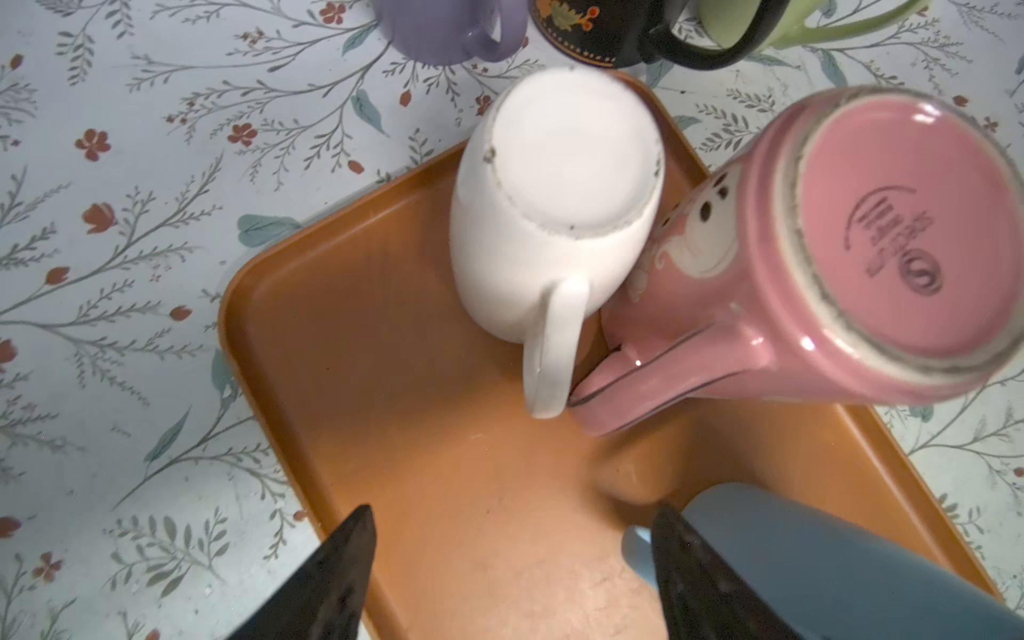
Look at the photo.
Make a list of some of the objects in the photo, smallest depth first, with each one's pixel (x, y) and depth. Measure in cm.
pink mug: [867, 246]; 9.6 cm
white mug: [558, 189]; 10.1 cm
orange tray: [350, 340]; 18.7 cm
black mug: [605, 33]; 20.9 cm

